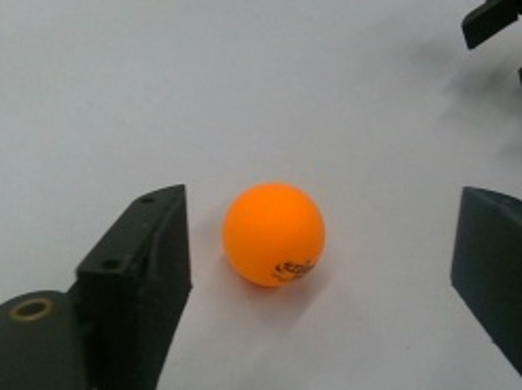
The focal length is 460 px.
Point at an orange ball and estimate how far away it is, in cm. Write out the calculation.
Position in the image: (272, 234)
Edge pixels: (225, 257), (318, 211)
Apparent size = √((318 - 225)² + (257 - 211)²) = 104 px
True size ≈ 3.9 cm
Distance = focal length · true size / apparent size = 460 · 3.9 / 104 = 17.2 cm
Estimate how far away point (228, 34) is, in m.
0.328
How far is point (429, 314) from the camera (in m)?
0.197
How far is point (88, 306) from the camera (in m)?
0.071
